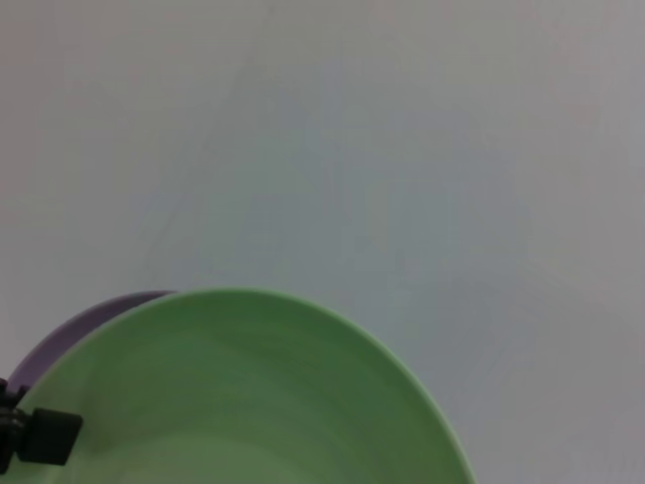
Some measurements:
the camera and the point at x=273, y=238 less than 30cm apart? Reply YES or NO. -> NO
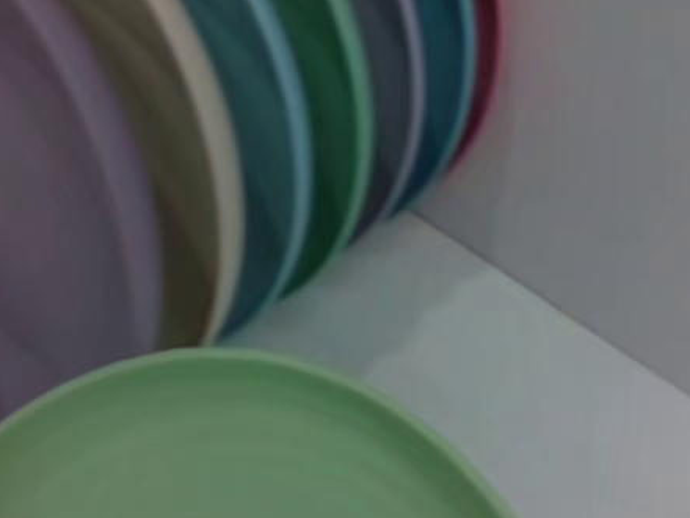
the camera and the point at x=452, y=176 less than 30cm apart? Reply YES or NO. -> NO
